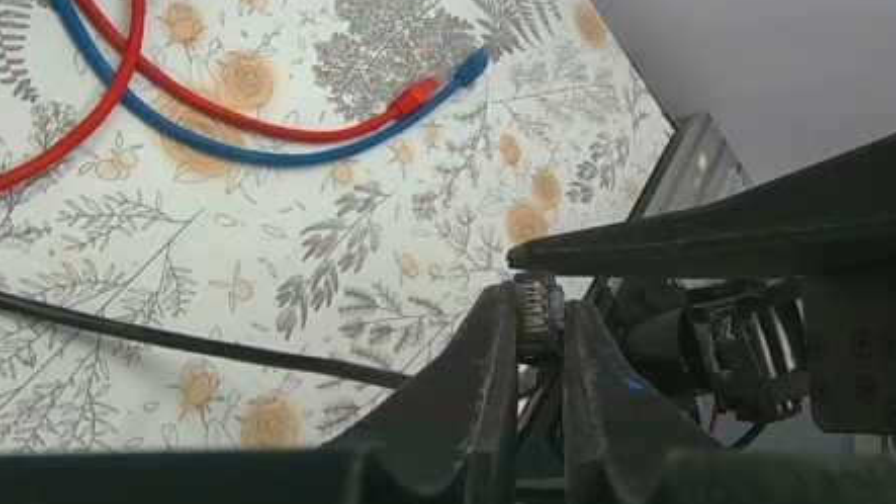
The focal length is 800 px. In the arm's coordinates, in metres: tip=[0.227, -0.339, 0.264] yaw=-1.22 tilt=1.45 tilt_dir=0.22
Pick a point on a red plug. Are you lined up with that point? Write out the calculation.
Red plug: pixel (423, 90)
Where the gripper would land if lowered vertically: (69, 477)
Offset right in the image: about 0.124 m
Offset up in the image: about 0.239 m
Image right, in the arm's axes = (cos(yaw), sin(yaw)) = (cos(-1.22), sin(-1.22)) = (0.344, -0.939)
Image up, in the arm's axes = (-sin(yaw), cos(yaw)) = (0.939, 0.344)
Move = offset right * image right + offset up * image up = 0.124 * (0.344, -0.939) + 0.239 * (0.939, 0.344) = (0.267, -0.034) m
Goal = tip + move = (0.227, -0.339) + (0.267, -0.034) = (0.494, -0.373) m
Length of the move = sqrt(0.267^2 + (-0.034)^2) = 0.269 m
Lined up (within 0.02 m)? 0.269 >= 0.02, so no
